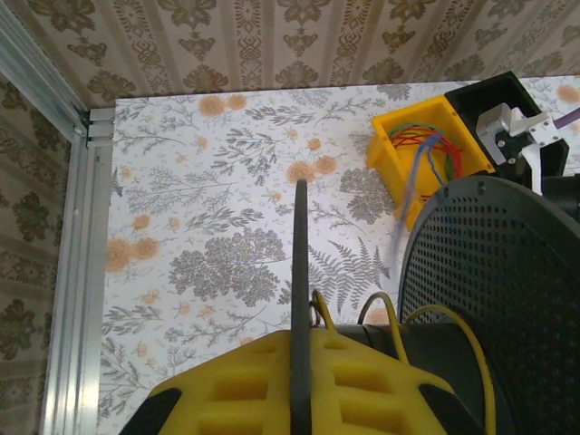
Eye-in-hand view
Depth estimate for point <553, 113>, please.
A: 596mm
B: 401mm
A
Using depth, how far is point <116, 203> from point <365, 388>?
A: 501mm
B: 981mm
A
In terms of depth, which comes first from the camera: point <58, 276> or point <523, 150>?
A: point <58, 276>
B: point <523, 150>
B
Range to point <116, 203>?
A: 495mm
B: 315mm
A
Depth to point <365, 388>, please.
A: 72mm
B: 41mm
A
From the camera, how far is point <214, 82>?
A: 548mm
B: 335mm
A
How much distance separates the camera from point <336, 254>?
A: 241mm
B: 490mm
B
